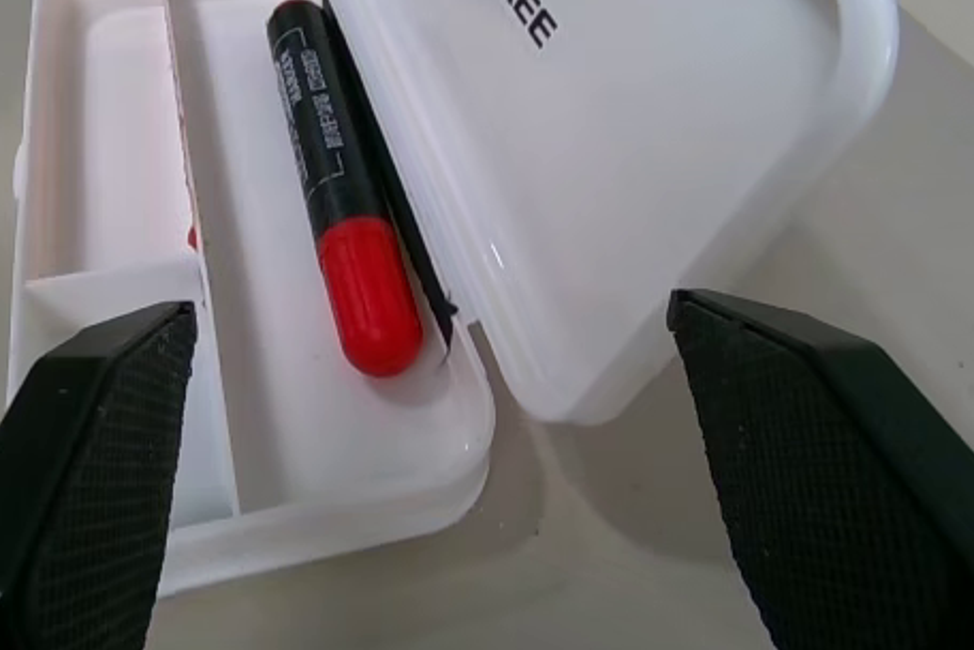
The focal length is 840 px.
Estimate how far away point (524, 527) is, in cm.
14.5
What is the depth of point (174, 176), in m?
0.202
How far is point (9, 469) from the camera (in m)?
0.064
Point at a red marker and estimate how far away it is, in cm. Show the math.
Position in the image: (353, 231)
Edges: (306, 198), (374, 179)
Apparent span = √((374 - 306)² + (198 - 179)²) = 71 px
Real span ≈ 1.5 cm
Distance = focal length × real span / apparent span = 840 × 1.5 / 71 = 17.7 cm
